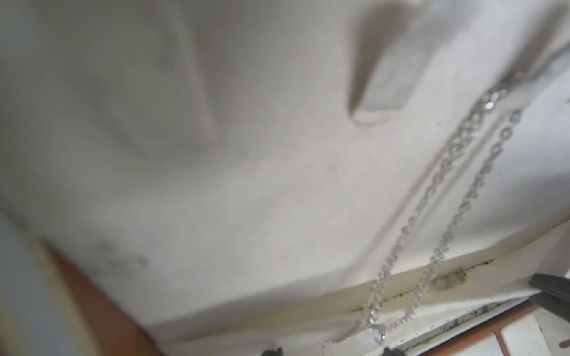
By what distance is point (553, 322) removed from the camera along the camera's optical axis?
146mm

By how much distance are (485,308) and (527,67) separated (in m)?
0.15

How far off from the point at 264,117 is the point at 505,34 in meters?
0.04

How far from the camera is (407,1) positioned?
0.04 meters

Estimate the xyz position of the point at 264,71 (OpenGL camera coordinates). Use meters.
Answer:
(-0.002, 0.013, -0.039)

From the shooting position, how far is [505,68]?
0.146ft

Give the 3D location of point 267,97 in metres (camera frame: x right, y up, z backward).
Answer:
(-0.002, 0.010, -0.041)

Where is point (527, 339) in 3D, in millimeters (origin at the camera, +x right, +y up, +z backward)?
(140, -88, -142)

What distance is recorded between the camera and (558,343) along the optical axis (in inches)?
5.59

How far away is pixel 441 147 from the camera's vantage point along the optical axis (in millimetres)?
56

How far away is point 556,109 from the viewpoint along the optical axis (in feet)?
0.18

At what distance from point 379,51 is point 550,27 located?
29 mm

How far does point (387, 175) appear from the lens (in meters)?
0.06

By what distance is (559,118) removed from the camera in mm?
59

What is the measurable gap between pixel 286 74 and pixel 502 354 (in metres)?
0.18

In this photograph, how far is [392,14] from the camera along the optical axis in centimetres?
3.7

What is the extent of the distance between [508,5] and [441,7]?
0.036ft
